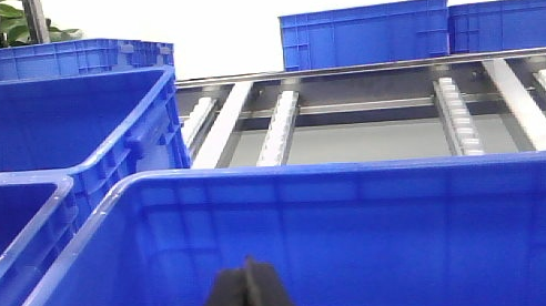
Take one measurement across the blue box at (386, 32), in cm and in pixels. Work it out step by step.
True span ≈ 41.8 cm
Endpoints: (283, 44), (447, 26)
Span in the image = √((447 − 283)² + (44 − 26)²) = 165 px
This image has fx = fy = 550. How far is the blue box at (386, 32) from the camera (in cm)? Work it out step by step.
Distance from the camera = focal length × true span ÷ span in the image = 550 × 41.8 ÷ 165 = 139.3 cm
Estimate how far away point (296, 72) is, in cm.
114.2
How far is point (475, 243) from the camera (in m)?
0.463
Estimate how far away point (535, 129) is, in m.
0.760
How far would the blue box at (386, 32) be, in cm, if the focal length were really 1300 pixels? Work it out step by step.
Distance from the camera = focal length × true span ÷ span in the image = 1300 × 41.8 ÷ 165 = 329.3 cm
